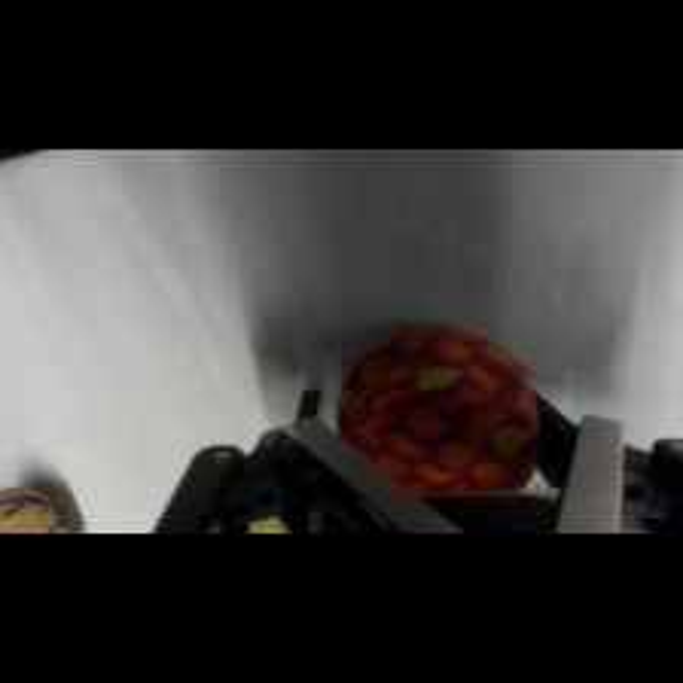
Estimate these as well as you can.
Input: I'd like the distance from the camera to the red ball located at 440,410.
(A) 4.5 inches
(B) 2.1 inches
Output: A
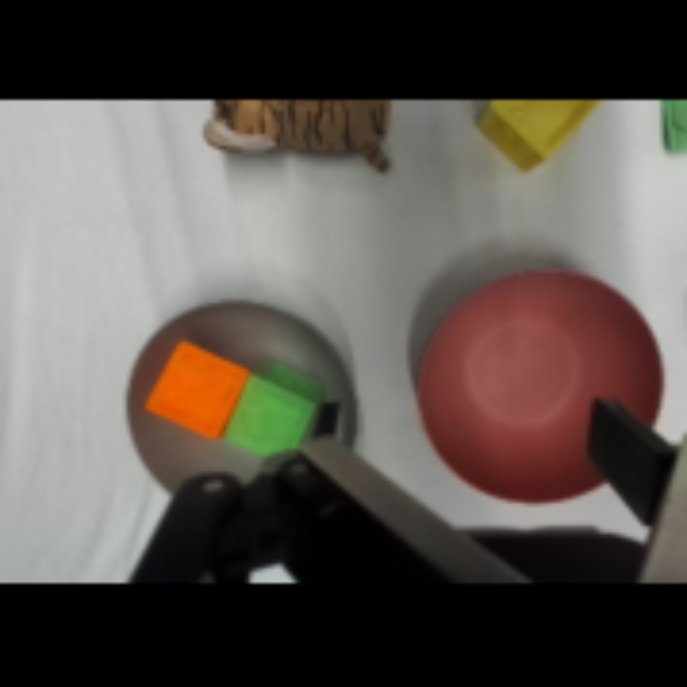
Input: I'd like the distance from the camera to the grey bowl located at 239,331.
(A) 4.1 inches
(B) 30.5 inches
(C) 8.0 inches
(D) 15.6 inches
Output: D
